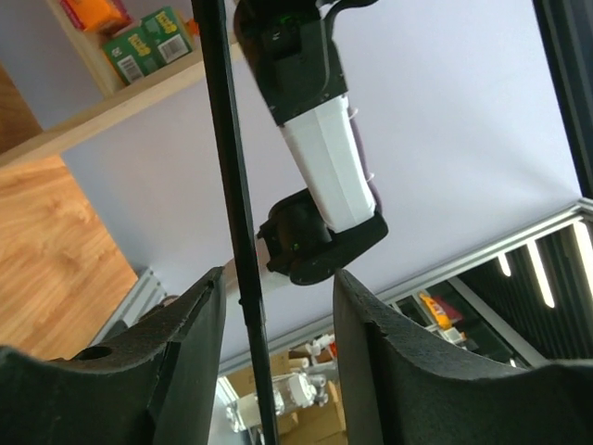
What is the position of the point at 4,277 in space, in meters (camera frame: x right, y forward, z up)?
(-0.371, 0.490, -0.070)

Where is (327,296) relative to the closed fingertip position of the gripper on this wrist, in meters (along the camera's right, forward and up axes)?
(0.077, 0.783, -0.152)

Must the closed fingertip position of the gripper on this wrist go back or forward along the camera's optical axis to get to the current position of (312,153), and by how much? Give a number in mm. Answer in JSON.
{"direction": "forward", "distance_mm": 180}

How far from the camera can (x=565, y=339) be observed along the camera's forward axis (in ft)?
12.290

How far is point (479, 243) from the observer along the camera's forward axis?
89.8cm

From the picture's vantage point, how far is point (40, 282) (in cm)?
54.7

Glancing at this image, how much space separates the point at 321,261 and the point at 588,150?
106.08 inches

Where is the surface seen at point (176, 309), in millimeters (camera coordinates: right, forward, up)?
(-30, 98, -22)

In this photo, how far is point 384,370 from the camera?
0.075 m

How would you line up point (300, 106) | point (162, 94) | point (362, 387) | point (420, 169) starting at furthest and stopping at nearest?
point (420, 169)
point (162, 94)
point (300, 106)
point (362, 387)

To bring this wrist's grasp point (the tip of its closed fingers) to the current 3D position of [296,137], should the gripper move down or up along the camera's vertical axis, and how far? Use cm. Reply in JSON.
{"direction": "up", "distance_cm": 8.4}

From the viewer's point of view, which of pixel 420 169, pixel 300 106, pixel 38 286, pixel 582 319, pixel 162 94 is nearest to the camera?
pixel 300 106

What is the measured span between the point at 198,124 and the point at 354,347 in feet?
2.462

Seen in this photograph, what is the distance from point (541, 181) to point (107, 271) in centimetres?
89.5

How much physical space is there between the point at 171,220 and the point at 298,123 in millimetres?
623

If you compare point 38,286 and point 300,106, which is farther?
point 38,286

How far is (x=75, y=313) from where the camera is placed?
588 millimetres

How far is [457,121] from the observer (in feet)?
2.678

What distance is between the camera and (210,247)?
0.877 m

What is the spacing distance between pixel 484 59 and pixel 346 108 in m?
0.628

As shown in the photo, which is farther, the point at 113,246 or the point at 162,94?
the point at 113,246

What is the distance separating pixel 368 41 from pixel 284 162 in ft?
0.912

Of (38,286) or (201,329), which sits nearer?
(201,329)

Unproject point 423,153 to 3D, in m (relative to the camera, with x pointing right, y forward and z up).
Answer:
(0.261, 0.832, 0.141)

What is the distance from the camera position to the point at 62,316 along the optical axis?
55.7 cm

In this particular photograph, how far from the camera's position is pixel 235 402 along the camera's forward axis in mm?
957

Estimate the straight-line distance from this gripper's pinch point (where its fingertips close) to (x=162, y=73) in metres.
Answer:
0.462
